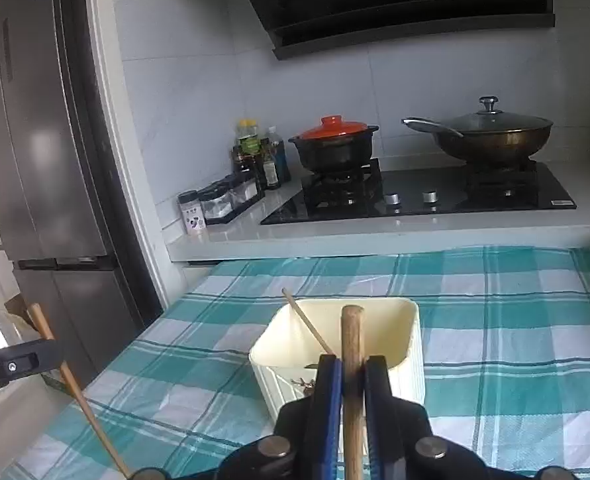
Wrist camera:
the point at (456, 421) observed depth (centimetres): 39.2
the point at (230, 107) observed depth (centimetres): 136.4
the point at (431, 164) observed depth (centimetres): 126.9
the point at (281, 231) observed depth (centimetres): 95.8
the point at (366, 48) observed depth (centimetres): 121.0
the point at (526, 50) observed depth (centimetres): 100.2
